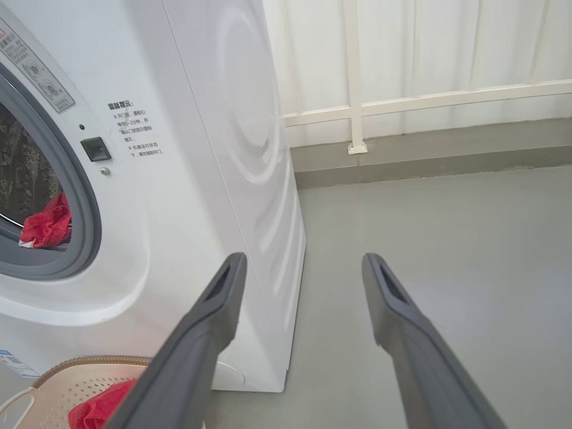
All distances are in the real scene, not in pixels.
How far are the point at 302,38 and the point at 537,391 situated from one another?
1.227 m

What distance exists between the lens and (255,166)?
455 millimetres

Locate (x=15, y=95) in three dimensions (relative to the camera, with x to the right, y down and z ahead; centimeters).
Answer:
(-25.1, -11.1, 27.6)

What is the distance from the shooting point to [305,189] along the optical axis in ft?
3.999

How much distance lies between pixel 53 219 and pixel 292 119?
3.119ft

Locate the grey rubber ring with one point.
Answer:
(84, 225)

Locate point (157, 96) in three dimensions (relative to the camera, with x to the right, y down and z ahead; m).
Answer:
(-0.103, -0.093, 0.242)

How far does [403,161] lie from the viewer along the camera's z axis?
1099 mm

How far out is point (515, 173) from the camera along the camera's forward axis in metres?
1.018

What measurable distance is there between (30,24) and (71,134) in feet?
0.316

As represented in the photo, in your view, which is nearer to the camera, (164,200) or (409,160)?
(164,200)

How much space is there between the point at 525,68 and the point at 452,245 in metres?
0.774

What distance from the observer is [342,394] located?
0.504 meters

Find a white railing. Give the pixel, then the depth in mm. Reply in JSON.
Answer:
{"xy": [354, 78], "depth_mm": 1101}

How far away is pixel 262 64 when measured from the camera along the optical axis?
542 millimetres

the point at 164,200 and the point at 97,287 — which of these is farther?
the point at 97,287

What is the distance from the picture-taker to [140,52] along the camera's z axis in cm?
22.7

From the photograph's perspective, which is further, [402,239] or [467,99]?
[467,99]

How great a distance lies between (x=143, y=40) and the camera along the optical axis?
0.743 ft
